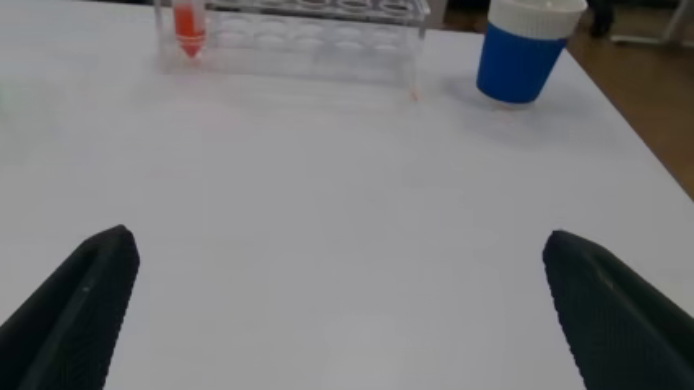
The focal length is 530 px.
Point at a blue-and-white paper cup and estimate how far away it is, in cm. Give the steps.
Position in the image: (535, 10)
Endpoints: (486, 36), (561, 49)
Size in the image = √((561 − 486)² + (49 − 36)²) = 76 px
Physical size ≈ 6.3 cm
Distance = focal length × physical size / size in the image = 530 × 6.3 / 76 = 43.9 cm
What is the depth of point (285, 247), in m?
0.333
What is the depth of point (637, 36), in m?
2.811
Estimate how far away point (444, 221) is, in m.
0.362
